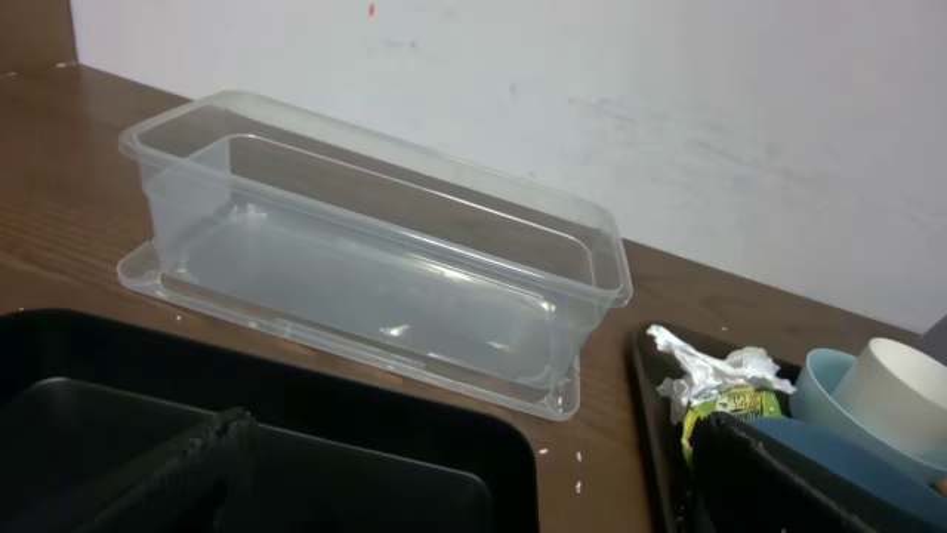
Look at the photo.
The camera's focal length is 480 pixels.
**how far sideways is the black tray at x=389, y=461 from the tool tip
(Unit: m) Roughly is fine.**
left 0.05

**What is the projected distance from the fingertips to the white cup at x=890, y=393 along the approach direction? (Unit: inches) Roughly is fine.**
8

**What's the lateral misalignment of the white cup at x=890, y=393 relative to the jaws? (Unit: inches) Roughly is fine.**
right 11

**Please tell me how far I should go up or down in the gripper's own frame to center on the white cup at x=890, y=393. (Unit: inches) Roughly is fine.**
down 6

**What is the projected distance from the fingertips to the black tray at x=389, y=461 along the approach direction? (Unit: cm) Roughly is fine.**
12

